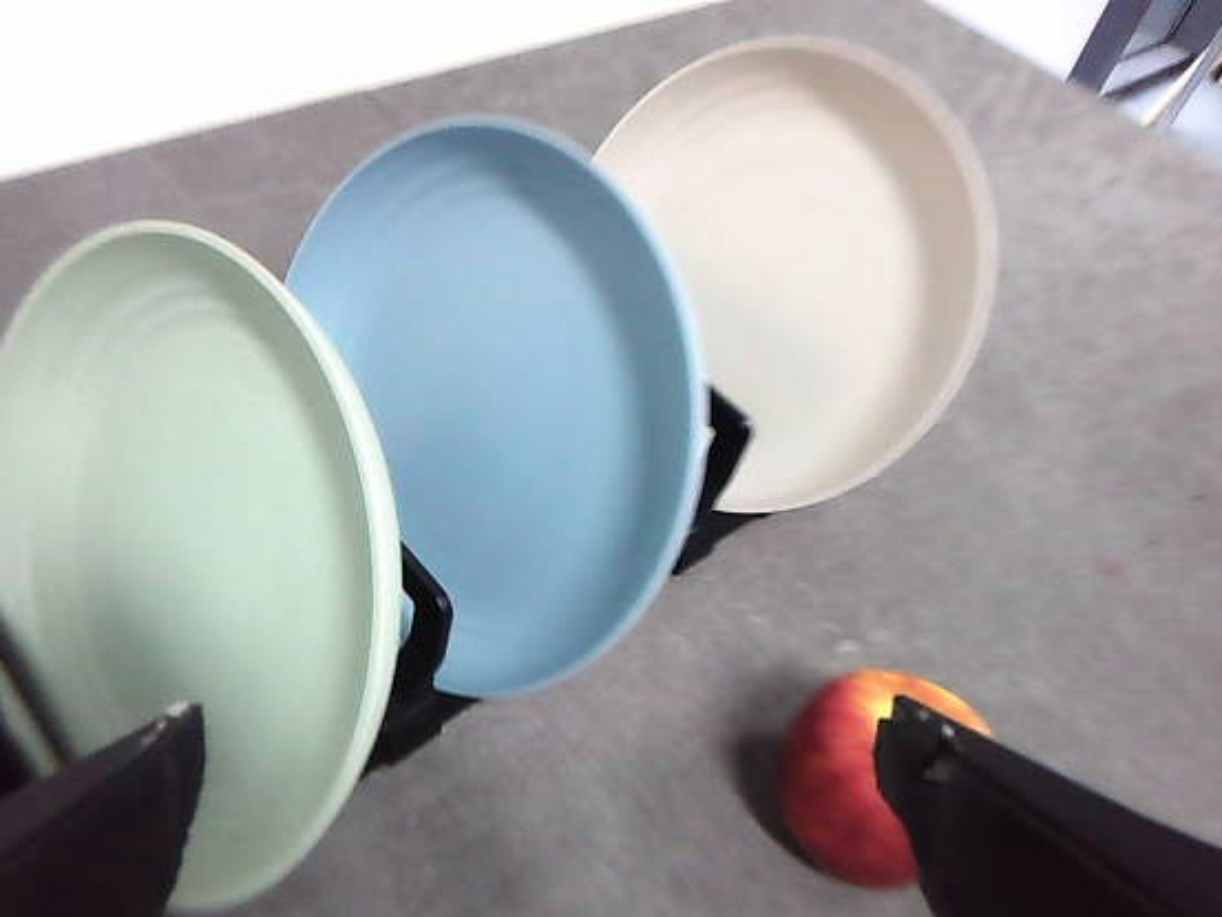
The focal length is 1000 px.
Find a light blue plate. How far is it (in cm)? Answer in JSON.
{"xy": [498, 299], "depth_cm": 36.1}
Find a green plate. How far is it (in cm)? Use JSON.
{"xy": [184, 520], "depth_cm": 31.0}
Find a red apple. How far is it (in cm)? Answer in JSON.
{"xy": [836, 812], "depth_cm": 33.7}
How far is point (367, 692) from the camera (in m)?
0.245
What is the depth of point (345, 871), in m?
0.357
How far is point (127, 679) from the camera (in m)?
0.326
